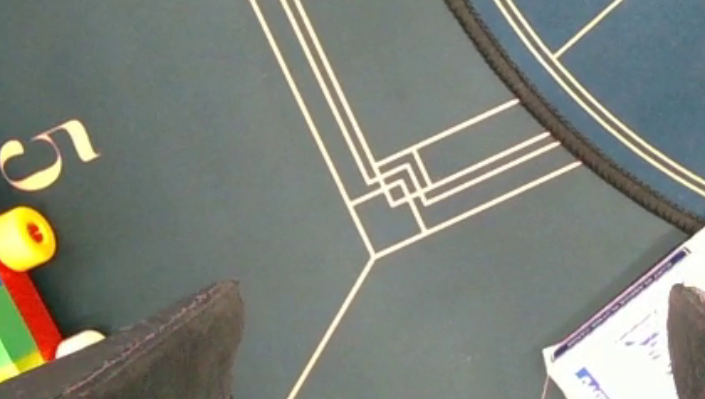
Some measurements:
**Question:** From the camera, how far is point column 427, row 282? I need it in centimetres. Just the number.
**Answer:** 35.0

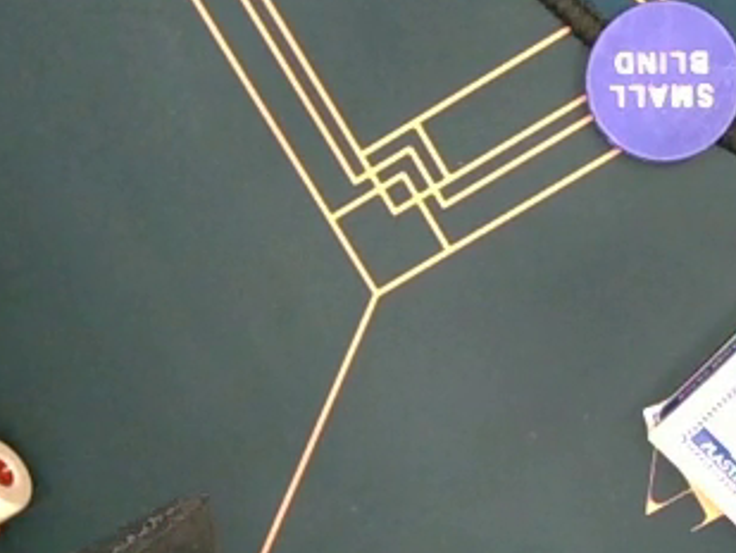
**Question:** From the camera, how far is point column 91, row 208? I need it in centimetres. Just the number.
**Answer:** 35.1

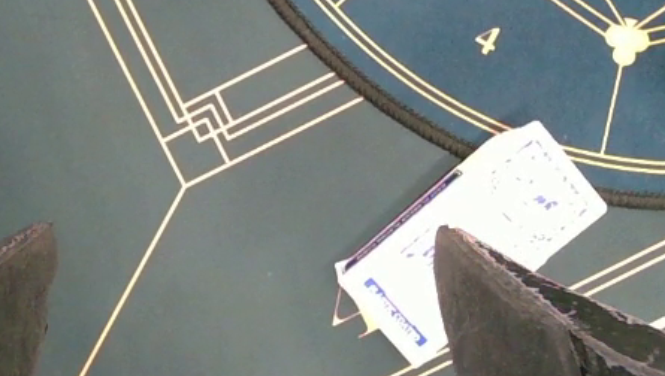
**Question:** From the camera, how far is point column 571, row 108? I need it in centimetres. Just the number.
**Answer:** 36.0

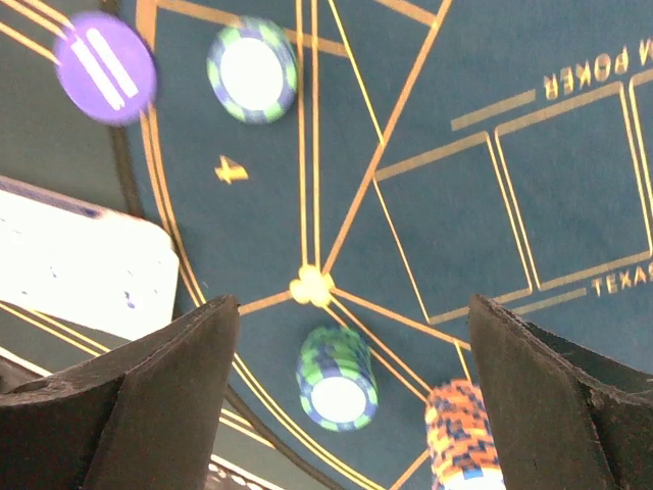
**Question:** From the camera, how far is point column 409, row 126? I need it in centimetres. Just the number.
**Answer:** 21.4

